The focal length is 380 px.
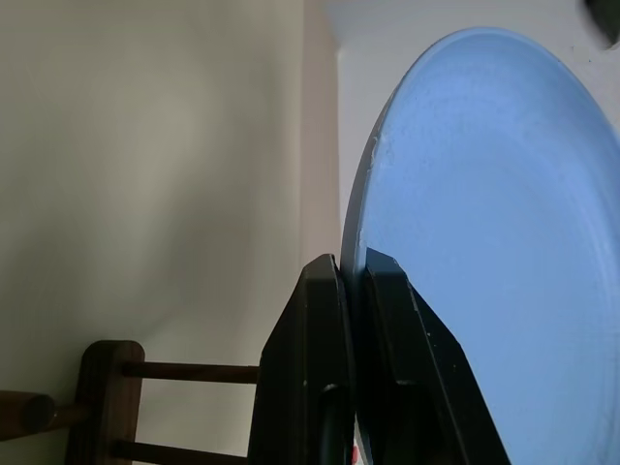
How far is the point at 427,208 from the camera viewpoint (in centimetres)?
13.0

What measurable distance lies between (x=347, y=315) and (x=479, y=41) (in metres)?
0.117

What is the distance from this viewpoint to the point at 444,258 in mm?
132

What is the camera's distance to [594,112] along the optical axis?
0.570ft

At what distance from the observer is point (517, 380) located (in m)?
0.148

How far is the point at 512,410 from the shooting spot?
144mm

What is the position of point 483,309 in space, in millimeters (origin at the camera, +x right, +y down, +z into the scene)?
(66, 29, 141)

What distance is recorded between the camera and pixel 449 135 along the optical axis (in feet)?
0.454

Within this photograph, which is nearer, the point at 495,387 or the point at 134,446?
the point at 495,387

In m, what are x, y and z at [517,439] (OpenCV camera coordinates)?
(0.080, 0.078, 0.142)

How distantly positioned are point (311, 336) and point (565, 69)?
0.557ft

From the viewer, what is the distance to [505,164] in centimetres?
15.9

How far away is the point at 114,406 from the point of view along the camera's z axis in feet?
0.646

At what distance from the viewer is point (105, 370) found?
197 mm

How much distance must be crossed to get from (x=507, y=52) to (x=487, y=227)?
6.7 cm

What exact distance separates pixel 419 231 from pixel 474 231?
3.1 cm

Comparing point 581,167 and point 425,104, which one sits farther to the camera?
point 581,167

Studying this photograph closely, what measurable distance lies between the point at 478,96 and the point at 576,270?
101 mm

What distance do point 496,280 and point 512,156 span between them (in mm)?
55

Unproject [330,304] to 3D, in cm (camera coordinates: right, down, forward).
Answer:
(0.5, 1.4, 7.1)

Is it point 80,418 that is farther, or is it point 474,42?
point 80,418
